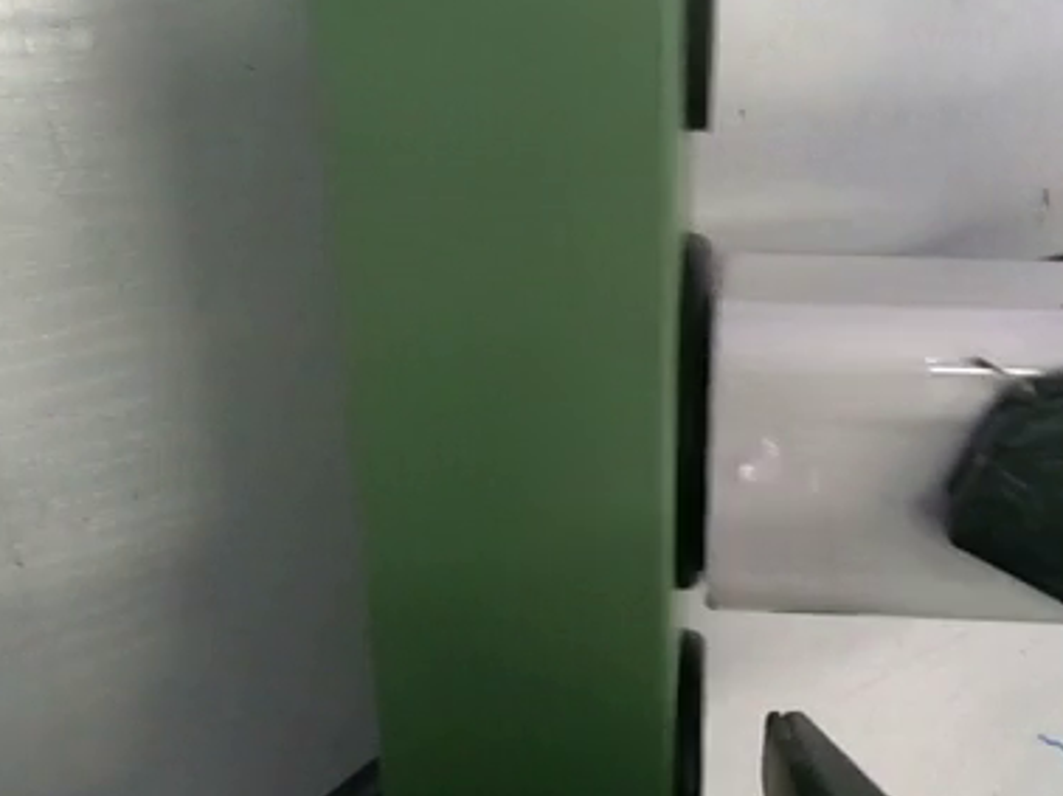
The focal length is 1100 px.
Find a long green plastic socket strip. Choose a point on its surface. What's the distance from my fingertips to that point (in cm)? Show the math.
Where the fingertips would meet: at (612, 728), depth ≈ 14.8 cm
Long green plastic socket strip: at (496, 4), depth ≈ 7.5 cm
Forward = object depth - fingertip depth = 7.5 - 14.8 = -7.3 cm
Right of the fingertips ≈ -0.4 cm
Down from the fingertips ≈ -6.2 cm
Distance = √(forward² + right² + down²) = √((-7.3)² + (-0.4)² + (-6.2)²) = 9.6 cm
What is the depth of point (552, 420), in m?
0.09
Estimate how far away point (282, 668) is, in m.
0.13
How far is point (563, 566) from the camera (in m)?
0.09
